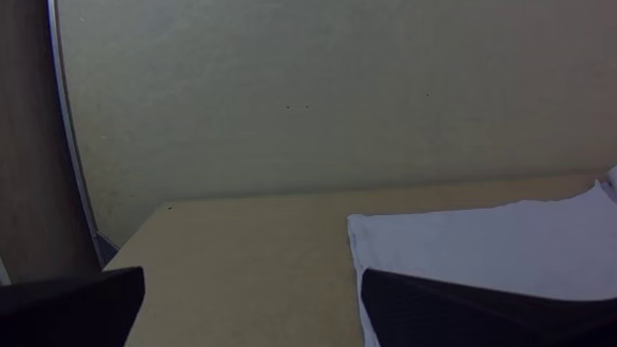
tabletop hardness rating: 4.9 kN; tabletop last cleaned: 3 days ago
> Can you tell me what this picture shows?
A robot's dark gripper fingers reach over a tan surface where a piece of pale cloth lies in front of a plain wall or panel.
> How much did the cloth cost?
Can't tell from the photo.
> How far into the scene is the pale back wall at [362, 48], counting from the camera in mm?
533
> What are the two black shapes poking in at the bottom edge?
They look like the fingers of the gripper.
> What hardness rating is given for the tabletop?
4.9 kN
